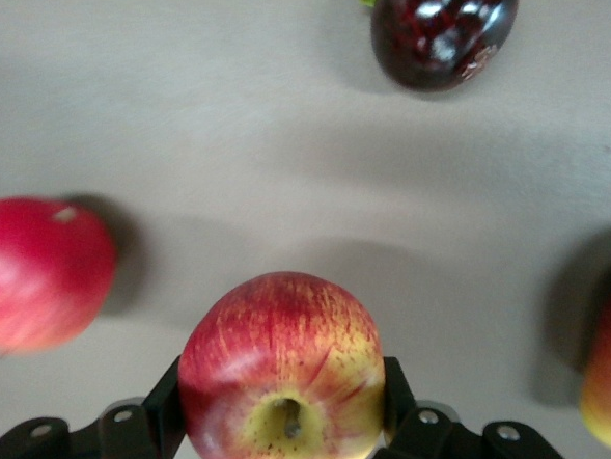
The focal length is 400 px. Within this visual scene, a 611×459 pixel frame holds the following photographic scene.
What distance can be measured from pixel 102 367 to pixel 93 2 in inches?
8.58

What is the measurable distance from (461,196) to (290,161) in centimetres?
9.7

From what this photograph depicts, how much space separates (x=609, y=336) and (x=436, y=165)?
0.414 ft

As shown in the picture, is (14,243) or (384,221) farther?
(384,221)

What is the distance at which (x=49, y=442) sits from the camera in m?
0.099

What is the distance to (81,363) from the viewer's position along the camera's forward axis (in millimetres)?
266

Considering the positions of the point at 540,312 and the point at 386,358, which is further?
the point at 540,312

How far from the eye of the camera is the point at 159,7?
0.212 m

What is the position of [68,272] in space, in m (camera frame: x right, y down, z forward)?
(-0.111, 0.020, 0.188)

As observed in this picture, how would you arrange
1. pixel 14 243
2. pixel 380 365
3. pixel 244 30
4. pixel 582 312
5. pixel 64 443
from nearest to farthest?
pixel 64 443
pixel 380 365
pixel 14 243
pixel 244 30
pixel 582 312

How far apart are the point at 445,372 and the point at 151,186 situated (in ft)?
0.690

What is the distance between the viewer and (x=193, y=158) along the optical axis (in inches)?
8.99

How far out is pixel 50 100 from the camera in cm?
22.6

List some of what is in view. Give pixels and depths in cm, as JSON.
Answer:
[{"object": "plain red fruit", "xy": [38, 274], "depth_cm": 18.2}]

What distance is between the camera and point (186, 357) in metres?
0.134

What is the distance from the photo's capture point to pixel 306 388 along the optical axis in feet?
0.398

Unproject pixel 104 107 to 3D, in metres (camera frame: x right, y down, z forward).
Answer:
(-0.112, -0.068, 0.225)

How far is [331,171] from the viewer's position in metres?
0.225
